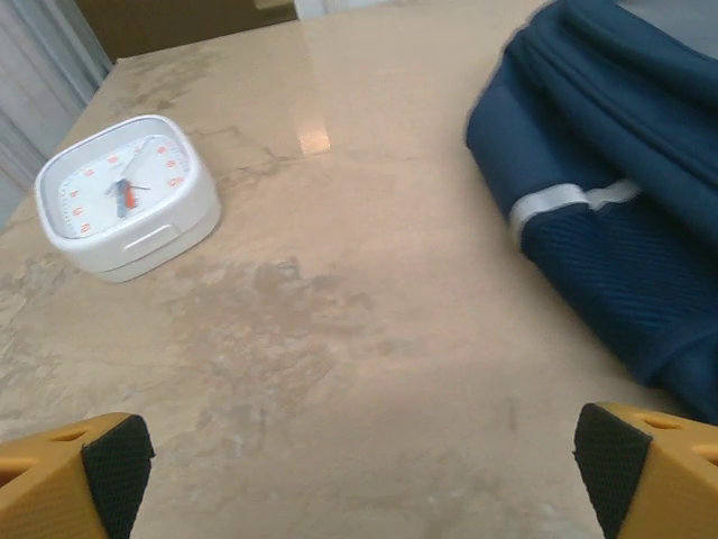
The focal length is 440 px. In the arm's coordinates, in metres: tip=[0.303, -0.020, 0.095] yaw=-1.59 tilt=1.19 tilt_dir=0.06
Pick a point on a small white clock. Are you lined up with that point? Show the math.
Small white clock: at (127, 207)
Spot straight below the gripper: (397, 514)
Error right in the image ~ -0.140 m
Error up in the image ~ 0.149 m
Image right, in the arm's axes = (cos(yaw), sin(yaw)) = (cos(-1.59), sin(-1.59)) = (-0.019, -1.000)
Image up, in the arm's axes = (-sin(yaw), cos(yaw)) = (1.000, -0.019)
Move = error right * image right + error up * image up = -0.140 * (-0.019, -1.000) + 0.149 * (1.000, -0.019) = (0.152, 0.137) m
Goal = tip + move = (0.303, -0.020) + (0.152, 0.137) = (0.455, 0.117) m
Length of the move = sqrt(0.152**2 + 0.137**2) = 0.205 m
Lined up (within 0.02 m)? 0.205 >= 0.02, so no
